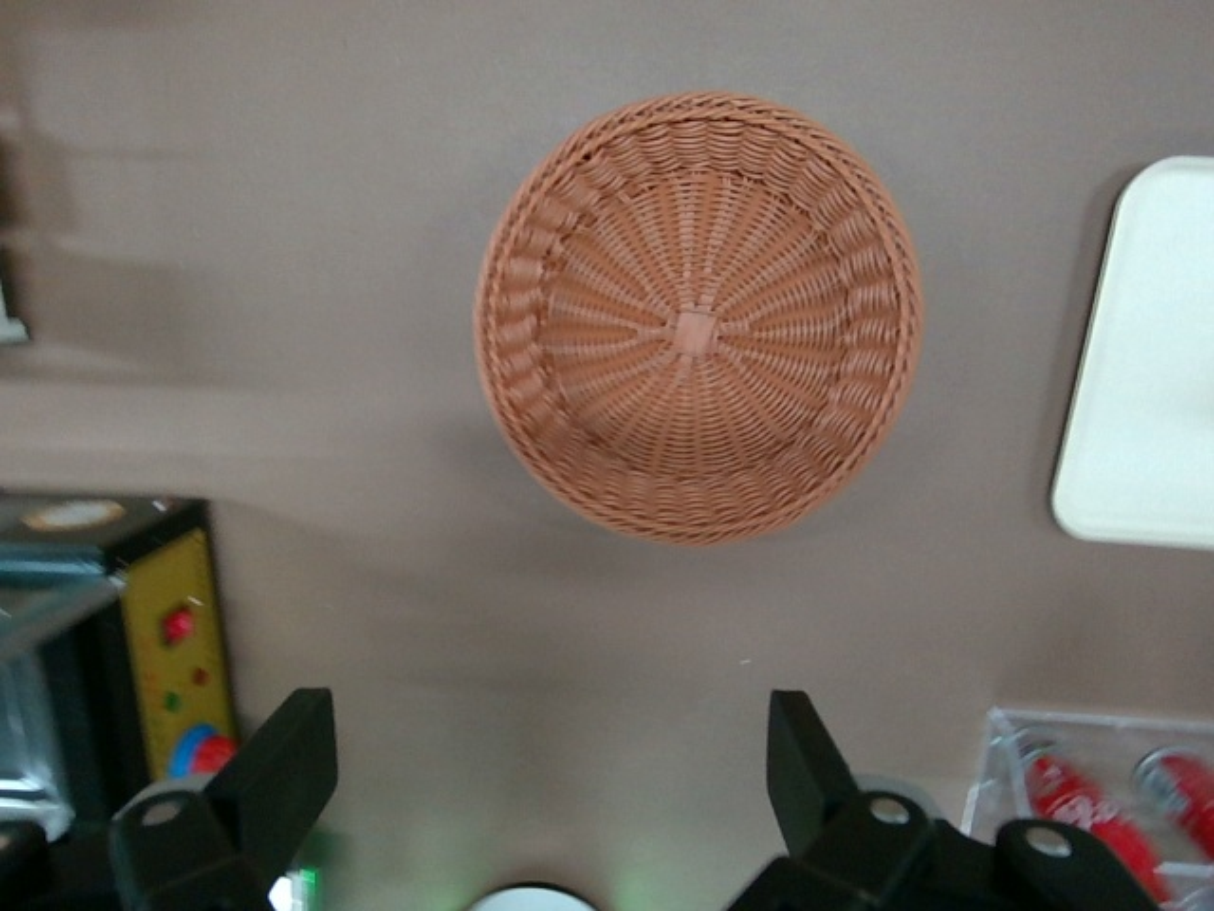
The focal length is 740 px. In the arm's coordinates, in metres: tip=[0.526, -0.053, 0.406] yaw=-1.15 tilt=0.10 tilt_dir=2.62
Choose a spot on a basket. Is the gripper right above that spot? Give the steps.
Basket: at (702, 312)
Spot straight below the gripper: (635, 417)
Error right in the image ≈ 0.048 m
Error up in the image ≈ 0.076 m
Image right, in the arm's axes = (cos(yaw), sin(yaw)) = (cos(-1.15), sin(-1.15)) = (0.408, -0.913)
Image up, in the arm's axes = (-sin(yaw), cos(yaw)) = (0.913, 0.408)
Move = error right × image right + error up × image up = 0.048 × (0.408, -0.913) + 0.076 × (0.913, 0.408) = (0.089, -0.013) m
Goal = tip + move = (0.526, -0.053) + (0.089, -0.013) = (0.615, -0.066) m
Distance to move = √(0.089² + (-0.013)²) = 0.090 m
Lined up (within 0.02 m)? 0.090 ≥ 0.02, so no
